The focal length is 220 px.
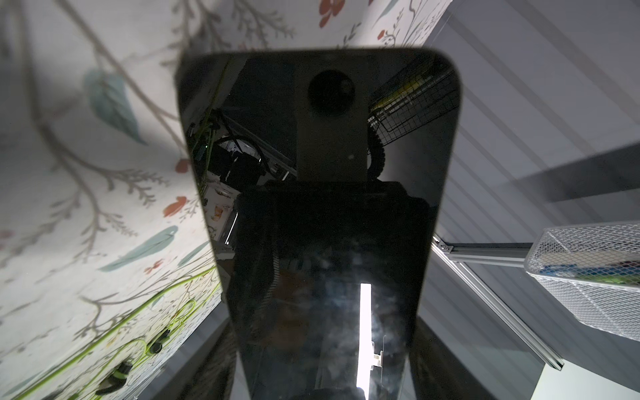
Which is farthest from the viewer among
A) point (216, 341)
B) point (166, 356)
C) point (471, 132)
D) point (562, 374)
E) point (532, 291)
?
point (562, 374)

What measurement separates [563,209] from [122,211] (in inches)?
22.49

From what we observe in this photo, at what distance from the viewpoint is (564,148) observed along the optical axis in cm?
32.0

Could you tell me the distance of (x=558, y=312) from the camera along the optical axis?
1.909 ft

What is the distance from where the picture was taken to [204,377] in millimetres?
69

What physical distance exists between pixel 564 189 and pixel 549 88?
6.70 inches

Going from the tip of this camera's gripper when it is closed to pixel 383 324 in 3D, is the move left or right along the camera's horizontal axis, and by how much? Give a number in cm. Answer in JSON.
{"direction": "right", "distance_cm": 2.1}

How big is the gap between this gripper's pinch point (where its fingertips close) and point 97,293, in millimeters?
98

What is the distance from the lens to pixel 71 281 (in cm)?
7.8

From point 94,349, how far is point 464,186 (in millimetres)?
610

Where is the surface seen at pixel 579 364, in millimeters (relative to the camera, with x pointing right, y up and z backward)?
(789, -466, -678)

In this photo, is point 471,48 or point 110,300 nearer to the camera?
point 110,300

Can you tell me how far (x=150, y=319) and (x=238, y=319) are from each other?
0.171m

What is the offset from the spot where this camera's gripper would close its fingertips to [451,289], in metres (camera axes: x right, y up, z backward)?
(0.450, -0.235, -0.668)

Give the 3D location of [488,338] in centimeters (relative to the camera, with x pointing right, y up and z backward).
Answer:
(56.6, -43.5, -75.0)

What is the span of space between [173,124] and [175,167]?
20 mm

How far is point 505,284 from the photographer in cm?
66.3

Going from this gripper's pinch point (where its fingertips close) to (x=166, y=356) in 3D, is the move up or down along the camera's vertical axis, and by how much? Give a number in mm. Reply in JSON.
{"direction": "down", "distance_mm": 268}

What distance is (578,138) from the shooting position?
0.301m

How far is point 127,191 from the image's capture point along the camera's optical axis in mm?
70

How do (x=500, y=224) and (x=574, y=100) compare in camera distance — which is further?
(x=500, y=224)

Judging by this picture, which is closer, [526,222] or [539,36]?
[539,36]

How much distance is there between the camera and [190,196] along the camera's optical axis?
10.3cm

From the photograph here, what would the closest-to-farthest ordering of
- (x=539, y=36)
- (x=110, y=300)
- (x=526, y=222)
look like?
(x=110, y=300) → (x=539, y=36) → (x=526, y=222)

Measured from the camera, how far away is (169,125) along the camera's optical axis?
6.5cm

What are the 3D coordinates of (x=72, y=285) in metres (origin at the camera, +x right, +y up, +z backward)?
(-0.089, -0.029, -0.080)

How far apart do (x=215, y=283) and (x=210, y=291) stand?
30mm
